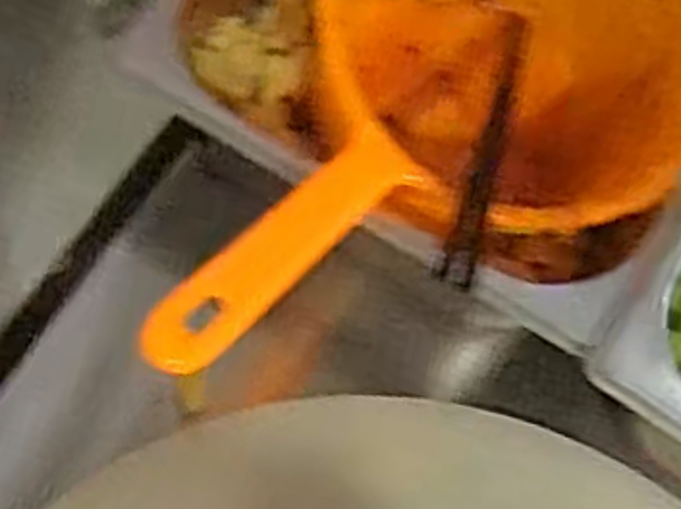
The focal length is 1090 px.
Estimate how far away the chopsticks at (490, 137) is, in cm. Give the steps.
Edges: (523, 19), (451, 288)
Actual size ≈ 12.8 cm
Apparent size = sqrt((523 - 451)^2 + (288 - 19)^2) = 278 px
Distance = focal length * actual size / apparent size = 1090 * 12.8 / 278 = 50.2 cm
